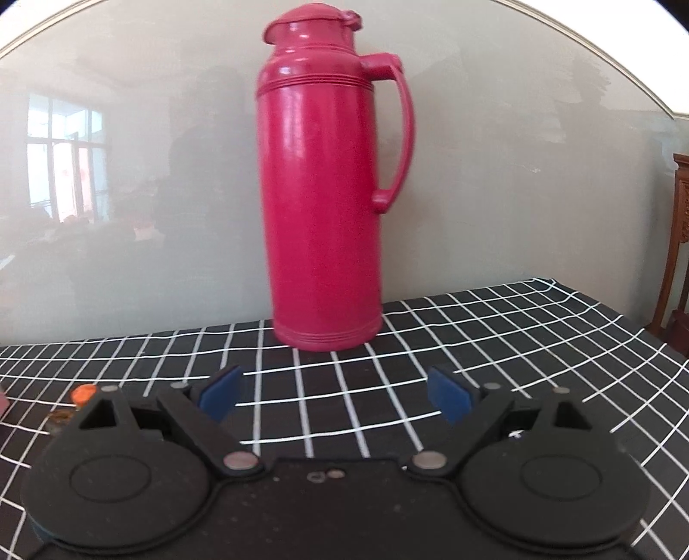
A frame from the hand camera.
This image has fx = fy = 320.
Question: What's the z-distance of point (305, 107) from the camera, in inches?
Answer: 10.5 inches

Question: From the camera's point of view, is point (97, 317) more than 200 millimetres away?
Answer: yes

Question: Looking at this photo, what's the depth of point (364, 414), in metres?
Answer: 0.248 metres

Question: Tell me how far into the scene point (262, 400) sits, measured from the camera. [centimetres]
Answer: 26.7 centimetres

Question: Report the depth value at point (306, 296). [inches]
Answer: 13.1 inches

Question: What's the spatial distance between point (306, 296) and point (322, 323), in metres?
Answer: 0.034 metres

